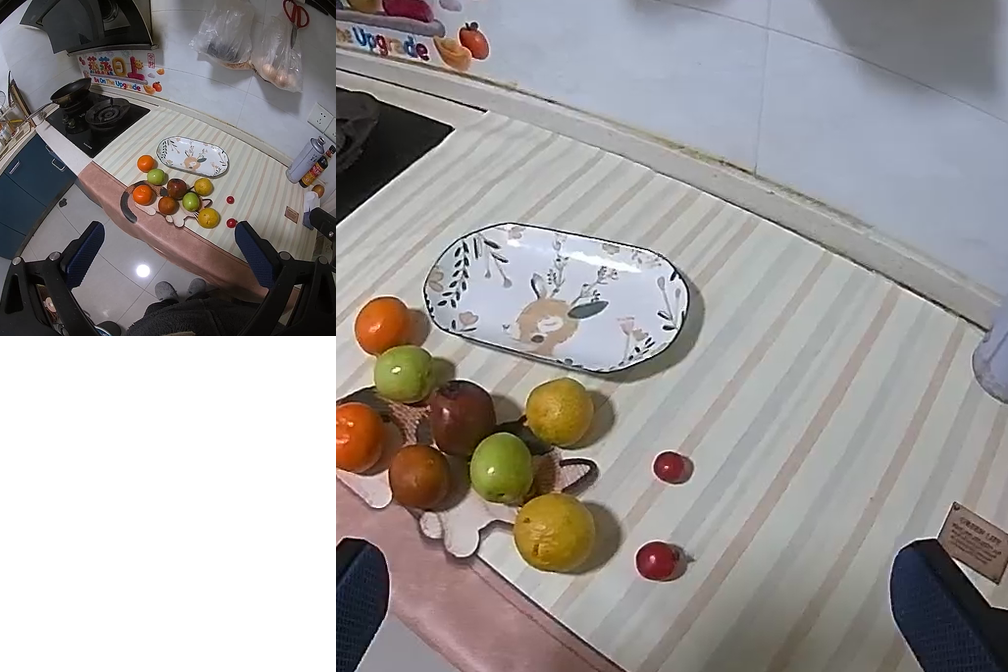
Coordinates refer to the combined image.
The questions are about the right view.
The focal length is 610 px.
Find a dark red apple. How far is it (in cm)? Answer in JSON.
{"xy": [463, 418], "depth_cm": 49.8}
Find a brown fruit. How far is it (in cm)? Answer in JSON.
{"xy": [421, 475], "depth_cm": 47.8}
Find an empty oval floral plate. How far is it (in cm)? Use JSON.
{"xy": [561, 295], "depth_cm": 62.6}
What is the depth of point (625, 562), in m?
0.480
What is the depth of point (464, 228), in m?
0.701
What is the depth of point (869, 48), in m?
0.455
